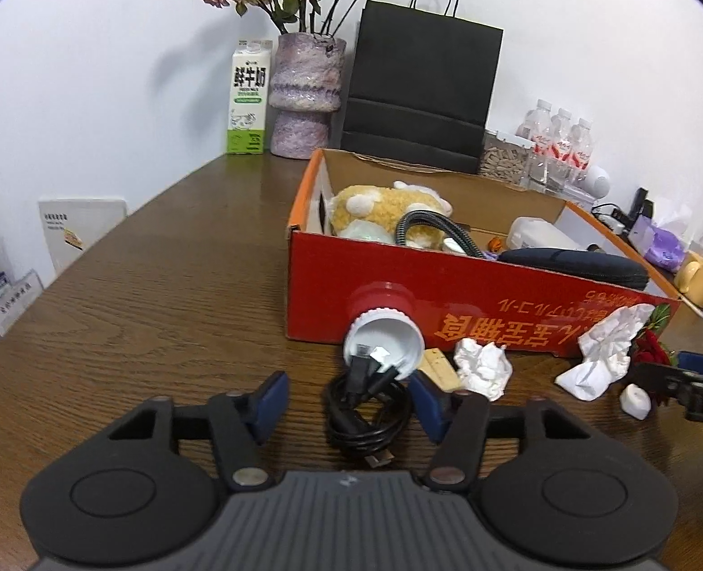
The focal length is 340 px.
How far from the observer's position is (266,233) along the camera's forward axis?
31.7 cm

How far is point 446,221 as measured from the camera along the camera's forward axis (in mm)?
263

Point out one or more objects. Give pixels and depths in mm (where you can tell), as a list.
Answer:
- red cardboard box (443, 291): 174 mm
- tan eraser (438, 372)
- milk carton (249, 111): 555 mm
- white-capped red jar (383, 336): 171 mm
- coiled black cable (366, 413)
- black paper bag (420, 84): 511 mm

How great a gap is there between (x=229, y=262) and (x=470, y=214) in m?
0.283

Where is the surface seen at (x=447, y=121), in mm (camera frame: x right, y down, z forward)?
(172, -296, 541)

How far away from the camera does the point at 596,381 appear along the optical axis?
0.591 feet

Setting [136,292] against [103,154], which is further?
[103,154]

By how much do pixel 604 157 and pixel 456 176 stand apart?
621 mm

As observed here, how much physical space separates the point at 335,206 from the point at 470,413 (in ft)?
0.769

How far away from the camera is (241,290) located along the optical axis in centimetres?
23.6

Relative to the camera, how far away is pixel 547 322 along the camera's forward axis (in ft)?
0.621

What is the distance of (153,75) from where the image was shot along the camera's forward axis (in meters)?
0.577

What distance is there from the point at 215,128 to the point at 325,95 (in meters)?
0.294

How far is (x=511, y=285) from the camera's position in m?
0.171

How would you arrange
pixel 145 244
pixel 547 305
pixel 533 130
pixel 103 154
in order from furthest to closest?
pixel 103 154 > pixel 533 130 > pixel 145 244 > pixel 547 305

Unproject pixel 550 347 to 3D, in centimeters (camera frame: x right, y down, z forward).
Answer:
(14.0, 4.2, 20.5)

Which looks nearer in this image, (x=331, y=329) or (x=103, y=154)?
(x=331, y=329)

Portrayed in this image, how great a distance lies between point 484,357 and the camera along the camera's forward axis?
175mm
